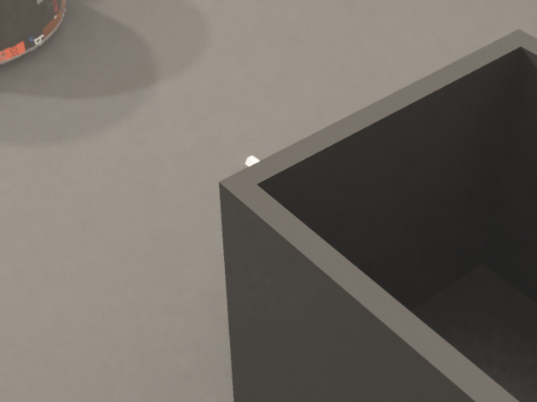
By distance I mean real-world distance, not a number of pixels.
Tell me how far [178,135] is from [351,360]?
0.566 ft

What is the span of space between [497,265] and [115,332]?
0.113m

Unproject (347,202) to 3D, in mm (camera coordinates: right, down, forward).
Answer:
(19, 0, 238)

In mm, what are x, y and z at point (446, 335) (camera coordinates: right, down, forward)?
(50, 38, 281)

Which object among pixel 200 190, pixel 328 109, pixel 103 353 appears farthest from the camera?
pixel 328 109

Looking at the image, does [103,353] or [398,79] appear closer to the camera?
[103,353]

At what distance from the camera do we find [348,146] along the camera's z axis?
0.743 ft

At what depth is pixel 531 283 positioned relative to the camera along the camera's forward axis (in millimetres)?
287

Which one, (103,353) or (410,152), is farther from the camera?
(103,353)

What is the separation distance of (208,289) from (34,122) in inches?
4.22

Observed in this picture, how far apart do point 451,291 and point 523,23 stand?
0.519 ft

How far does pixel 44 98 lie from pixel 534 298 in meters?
0.193

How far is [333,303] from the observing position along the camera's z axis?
0.196m

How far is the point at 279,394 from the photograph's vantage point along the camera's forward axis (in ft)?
0.778

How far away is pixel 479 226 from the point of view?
287 millimetres

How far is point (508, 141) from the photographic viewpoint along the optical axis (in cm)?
26.9

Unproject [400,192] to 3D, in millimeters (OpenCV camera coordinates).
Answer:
(33, -2, 251)

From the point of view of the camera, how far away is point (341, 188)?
0.234 metres

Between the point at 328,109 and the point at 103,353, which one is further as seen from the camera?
the point at 328,109

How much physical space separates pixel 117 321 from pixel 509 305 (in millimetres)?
113

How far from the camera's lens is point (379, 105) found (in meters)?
0.233

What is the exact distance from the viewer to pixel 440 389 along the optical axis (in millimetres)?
177

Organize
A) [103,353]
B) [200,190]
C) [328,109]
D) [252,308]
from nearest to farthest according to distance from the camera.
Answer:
1. [252,308]
2. [103,353]
3. [200,190]
4. [328,109]
